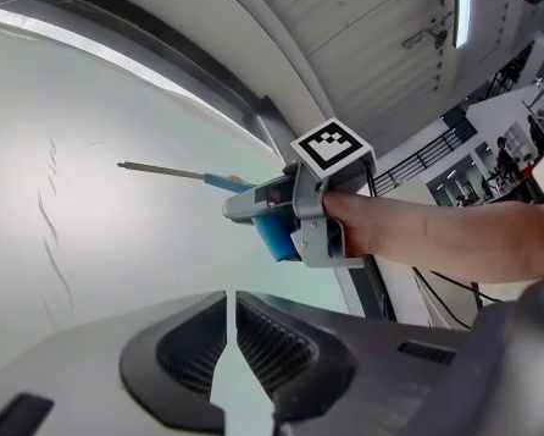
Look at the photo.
**Question:** If I'm looking through this camera, how far away is the spot at (295,290)?
A) 3.7 in
B) 16.6 in
C) 7.8 in
D) 35.5 in
**Answer:** B

**Question:** Quick check: how far is the spot at (295,331) from the spot at (270,105)?
A) 82.7 in
B) 136.4 in
C) 50.1 in
D) 30.4 in
**Answer:** C

**Question:** What's the camera's distance to the spot at (298,164)?
A) 5.6 in
B) 4.0 in
C) 7.9 in
D) 11.2 in
**Answer:** C

**Question:** What's the camera depth reading for the spot at (229,288)?
A) 4.8 in
B) 10.3 in
**Answer:** B

**Question:** For this image, determine the depth of the spot at (283,178).
A) 8.4 in
B) 4.5 in
**Answer:** A

